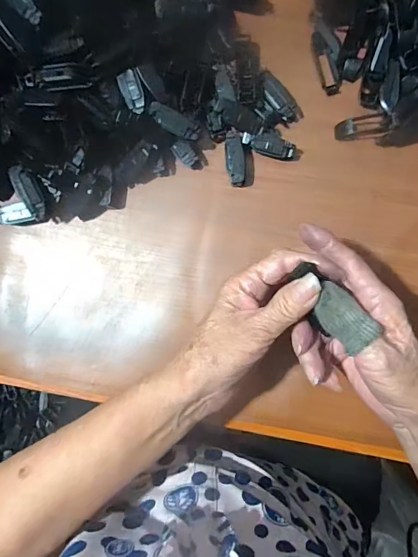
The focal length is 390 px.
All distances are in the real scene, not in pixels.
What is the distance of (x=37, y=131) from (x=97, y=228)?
0.10 meters

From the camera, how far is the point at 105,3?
1.041 feet

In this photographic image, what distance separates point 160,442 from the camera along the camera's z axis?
0.28 m

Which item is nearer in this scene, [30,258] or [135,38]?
[135,38]

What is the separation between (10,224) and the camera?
14.67 inches

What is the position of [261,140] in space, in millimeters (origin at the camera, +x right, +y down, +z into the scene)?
(49, -128, 351)

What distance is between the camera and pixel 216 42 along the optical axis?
348 mm

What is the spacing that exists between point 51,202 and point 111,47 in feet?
0.47

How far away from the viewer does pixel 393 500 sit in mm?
451

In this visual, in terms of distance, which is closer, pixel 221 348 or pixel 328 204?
pixel 221 348

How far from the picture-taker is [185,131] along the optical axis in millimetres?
341

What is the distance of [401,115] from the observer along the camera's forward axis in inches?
13.69

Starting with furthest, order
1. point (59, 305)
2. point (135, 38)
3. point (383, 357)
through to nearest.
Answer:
point (59, 305)
point (135, 38)
point (383, 357)

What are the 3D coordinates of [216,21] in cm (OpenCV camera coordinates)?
(0.7, -23.3, 34.4)

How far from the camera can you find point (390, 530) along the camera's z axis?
1.454 feet

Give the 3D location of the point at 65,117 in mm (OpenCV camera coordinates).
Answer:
(-116, -131, 320)

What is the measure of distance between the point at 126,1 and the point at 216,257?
229mm

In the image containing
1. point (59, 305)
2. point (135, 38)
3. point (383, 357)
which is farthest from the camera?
point (59, 305)

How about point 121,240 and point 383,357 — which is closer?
point 383,357

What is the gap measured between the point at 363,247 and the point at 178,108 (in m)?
0.21

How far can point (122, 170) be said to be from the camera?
14.10 inches

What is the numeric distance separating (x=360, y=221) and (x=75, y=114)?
0.871ft

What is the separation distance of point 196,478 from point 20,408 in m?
0.56
